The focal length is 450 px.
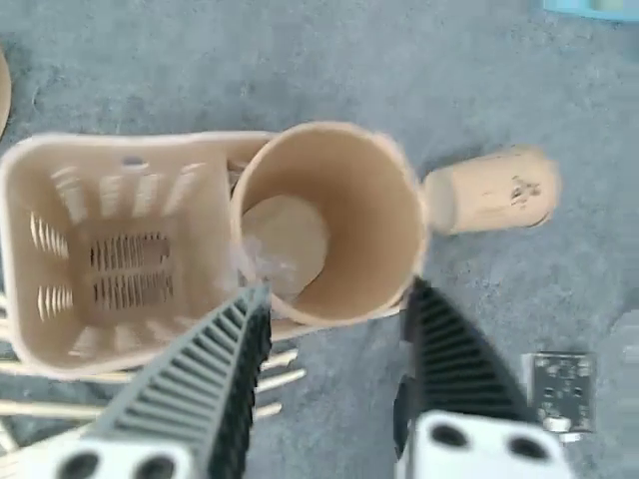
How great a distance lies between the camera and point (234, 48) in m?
0.34

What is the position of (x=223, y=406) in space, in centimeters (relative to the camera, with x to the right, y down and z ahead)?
(-1.8, 3.2, 8.8)

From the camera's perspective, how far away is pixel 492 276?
0.38 m

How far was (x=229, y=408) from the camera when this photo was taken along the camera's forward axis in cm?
9.0

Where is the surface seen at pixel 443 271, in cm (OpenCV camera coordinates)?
(10.3, 2.4, 36.9)

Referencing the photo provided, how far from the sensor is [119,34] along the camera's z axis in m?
0.31

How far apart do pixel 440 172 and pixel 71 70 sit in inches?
11.07

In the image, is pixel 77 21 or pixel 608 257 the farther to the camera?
pixel 608 257

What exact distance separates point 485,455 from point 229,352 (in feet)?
0.18

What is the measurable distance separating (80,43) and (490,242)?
34.7 cm

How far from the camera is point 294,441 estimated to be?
0.31 m

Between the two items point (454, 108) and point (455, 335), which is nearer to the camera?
point (455, 335)

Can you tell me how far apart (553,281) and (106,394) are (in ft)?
1.21

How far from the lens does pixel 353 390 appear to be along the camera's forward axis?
333 millimetres

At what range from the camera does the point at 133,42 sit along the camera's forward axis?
314mm

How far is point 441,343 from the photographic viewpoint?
105mm
